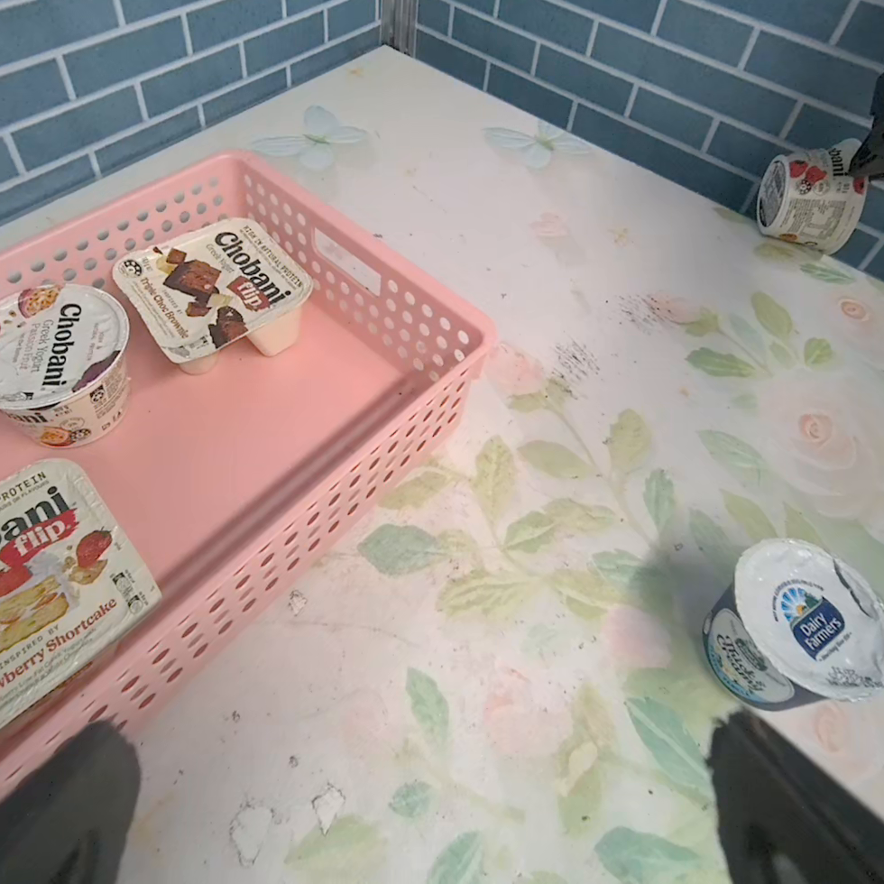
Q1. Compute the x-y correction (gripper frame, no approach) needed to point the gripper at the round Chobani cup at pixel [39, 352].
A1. left by 8.7 in, down by 2.2 in

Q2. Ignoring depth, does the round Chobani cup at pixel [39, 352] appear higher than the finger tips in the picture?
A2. yes

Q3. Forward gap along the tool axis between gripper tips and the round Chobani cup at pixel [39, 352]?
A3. around 10.1 in

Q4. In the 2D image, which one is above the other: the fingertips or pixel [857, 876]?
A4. the fingertips

